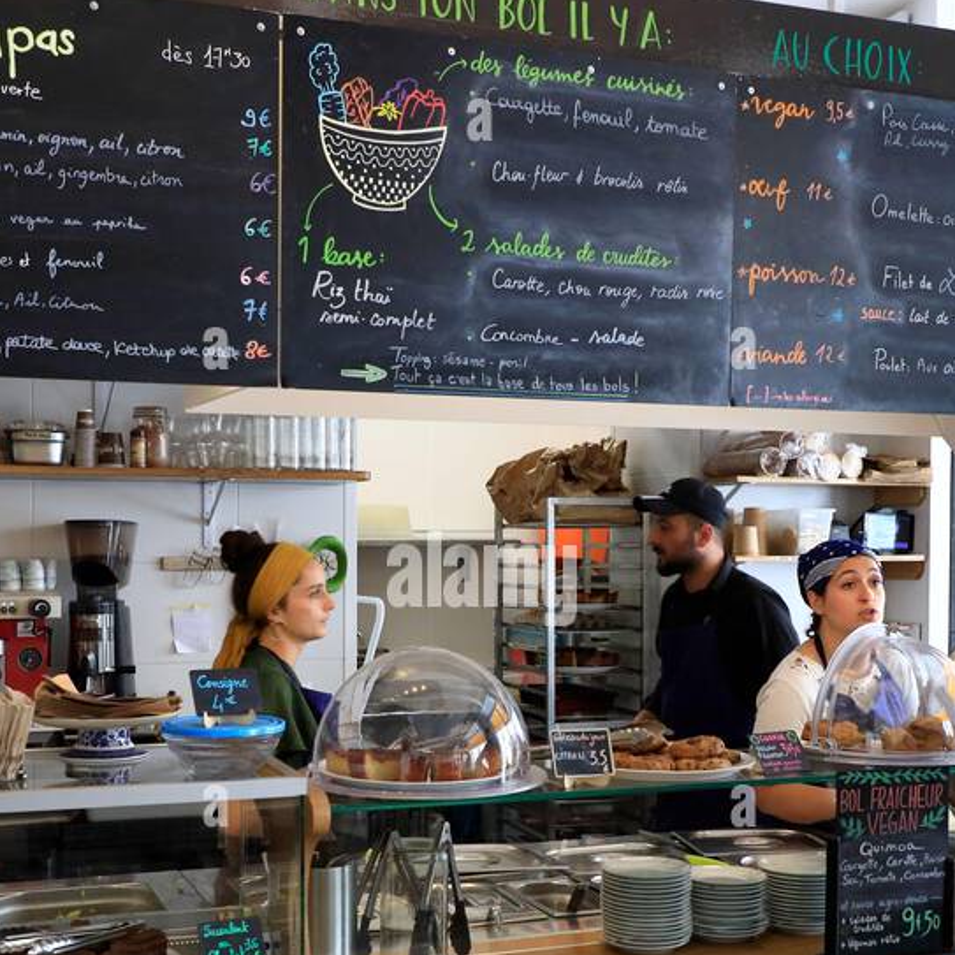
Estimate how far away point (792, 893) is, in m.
2.93
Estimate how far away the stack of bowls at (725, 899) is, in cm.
284.8
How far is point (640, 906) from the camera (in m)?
2.76
